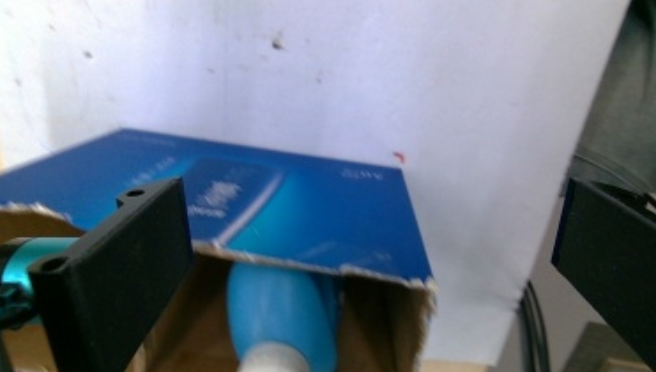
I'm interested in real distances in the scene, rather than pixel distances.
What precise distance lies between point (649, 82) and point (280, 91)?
0.357 meters

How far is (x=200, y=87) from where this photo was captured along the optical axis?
1.041 feet

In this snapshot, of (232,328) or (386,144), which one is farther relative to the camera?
(386,144)

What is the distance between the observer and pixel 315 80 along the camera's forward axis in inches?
12.16

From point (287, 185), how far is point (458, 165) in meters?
0.154

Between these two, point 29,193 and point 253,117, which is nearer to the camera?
point 29,193

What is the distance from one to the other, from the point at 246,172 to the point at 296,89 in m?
0.085

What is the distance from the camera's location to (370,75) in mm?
304

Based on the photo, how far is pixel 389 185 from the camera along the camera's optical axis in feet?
0.959

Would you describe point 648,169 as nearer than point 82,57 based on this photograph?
No

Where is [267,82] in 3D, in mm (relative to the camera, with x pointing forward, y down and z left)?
(312, -84, 49)

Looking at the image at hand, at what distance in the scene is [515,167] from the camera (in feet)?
1.065

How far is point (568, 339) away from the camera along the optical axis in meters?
1.268

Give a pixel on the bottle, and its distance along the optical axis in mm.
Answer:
(283,310), 187 mm

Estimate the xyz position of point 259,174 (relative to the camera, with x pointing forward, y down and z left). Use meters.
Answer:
(0.276, -0.008, 0.049)

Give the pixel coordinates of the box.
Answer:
[317, 209]

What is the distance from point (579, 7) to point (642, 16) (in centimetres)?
17.2

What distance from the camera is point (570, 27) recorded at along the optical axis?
281 millimetres

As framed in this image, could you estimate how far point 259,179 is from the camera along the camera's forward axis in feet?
0.876
